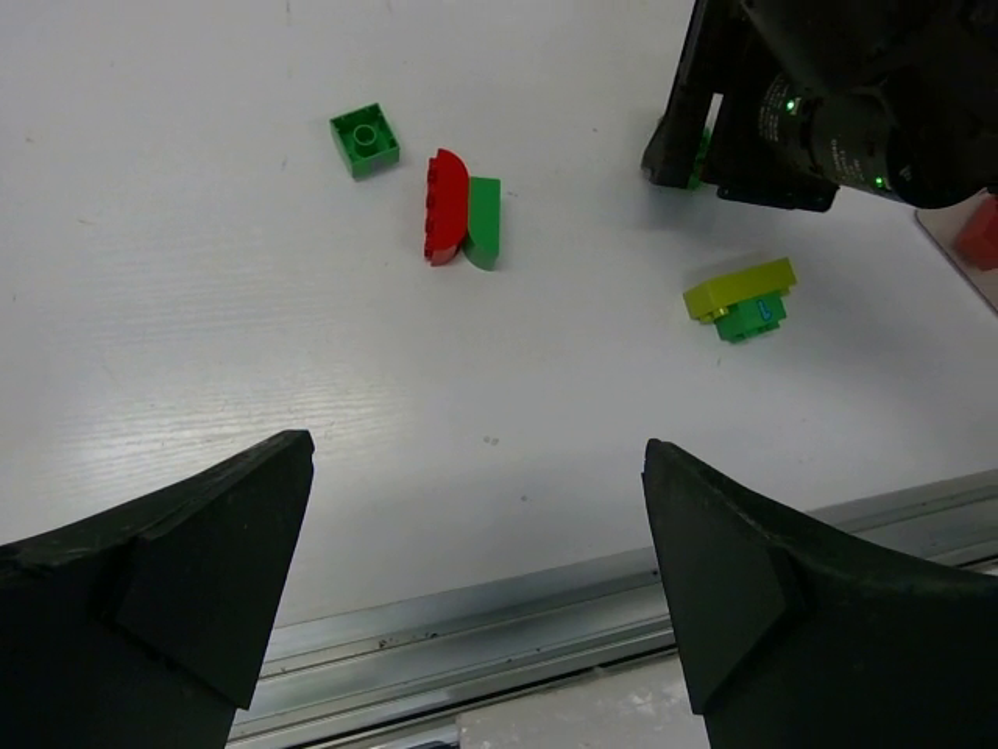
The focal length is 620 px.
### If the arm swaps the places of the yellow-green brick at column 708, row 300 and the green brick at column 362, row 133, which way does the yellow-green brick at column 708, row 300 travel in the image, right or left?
Left.

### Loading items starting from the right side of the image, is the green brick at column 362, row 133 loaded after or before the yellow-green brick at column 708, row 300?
After.

